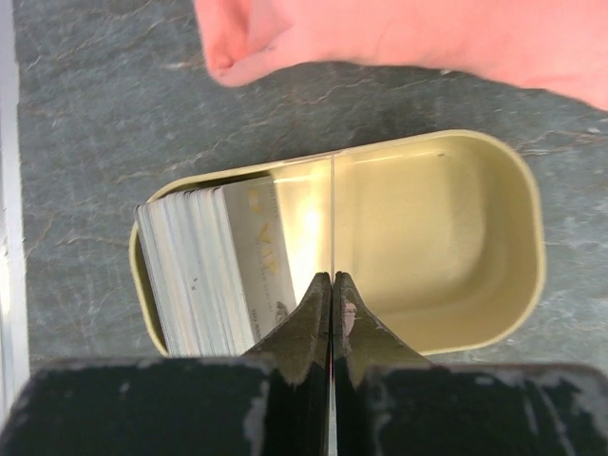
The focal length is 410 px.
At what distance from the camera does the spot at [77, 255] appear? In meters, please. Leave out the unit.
0.250

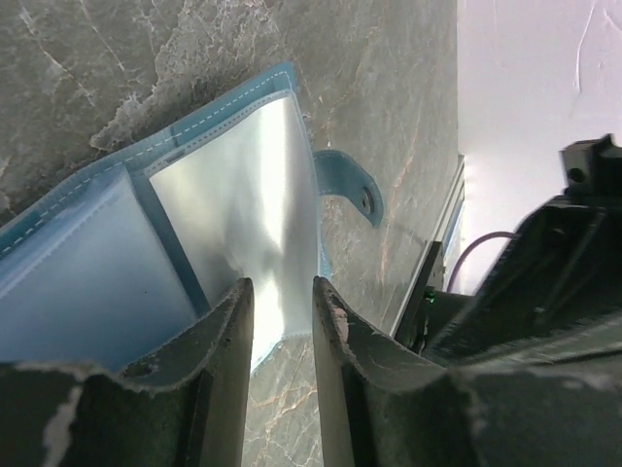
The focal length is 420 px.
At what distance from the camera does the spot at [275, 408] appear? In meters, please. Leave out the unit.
0.198

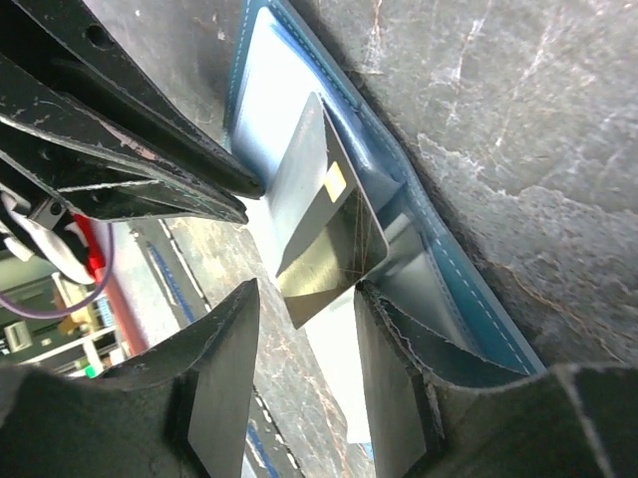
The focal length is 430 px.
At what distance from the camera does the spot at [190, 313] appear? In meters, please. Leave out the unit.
0.392

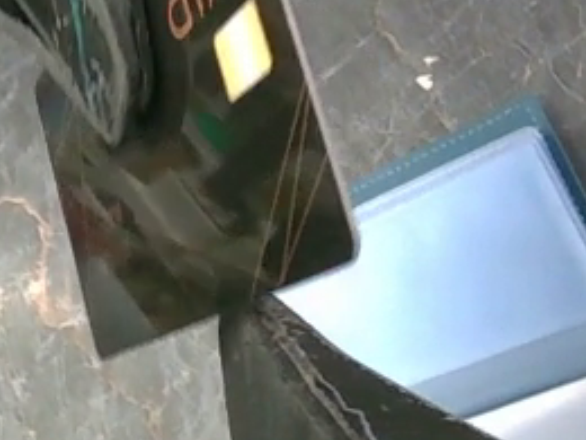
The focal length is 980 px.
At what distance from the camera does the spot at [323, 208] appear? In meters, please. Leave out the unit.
0.111

